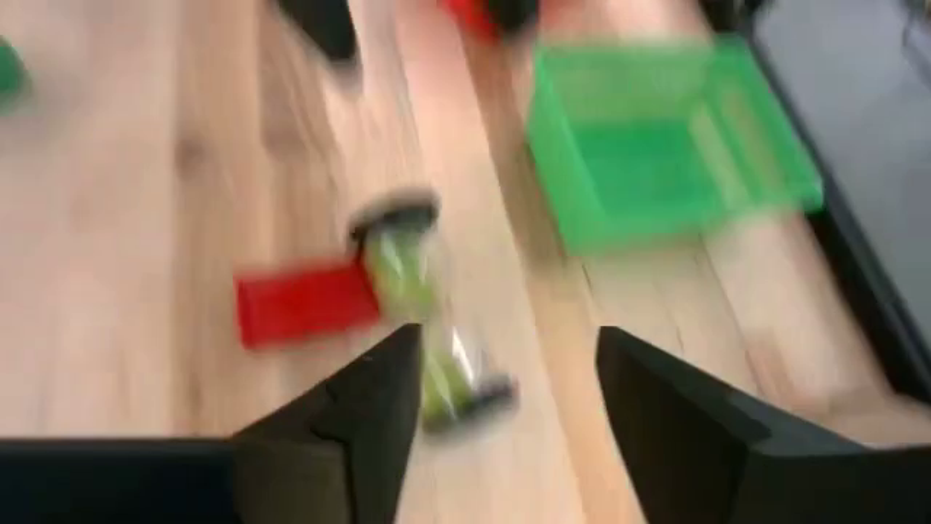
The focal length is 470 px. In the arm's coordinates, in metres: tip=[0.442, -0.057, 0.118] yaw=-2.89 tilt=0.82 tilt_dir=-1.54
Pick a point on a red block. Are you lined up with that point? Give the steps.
Red block: pixel (306, 302)
Spot straight below the gripper: (424, 415)
Offset right in the picture ≈ -0.060 m
Offset up in the picture ≈ 0.046 m
Picture right, in the arm's axes = (cos(yaw), sin(yaw)) = (cos(-2.89), sin(-2.89)) = (-0.969, -0.249)
Picture up, in the arm's axes = (-sin(yaw), cos(yaw)) = (0.249, -0.969)
Move = offset right · picture right + offset up · picture up = -0.060 · (-0.969, -0.249) + 0.046 · (0.249, -0.969) = (0.070, -0.030) m
Target = tip + move = (0.442, -0.057) + (0.070, -0.030) = (0.512, -0.087) m
Length of the move = √(0.070² + (-0.030)²) = 0.076 m
Lined up (within 0.02 m)? 0.076 ≥ 0.02, so no
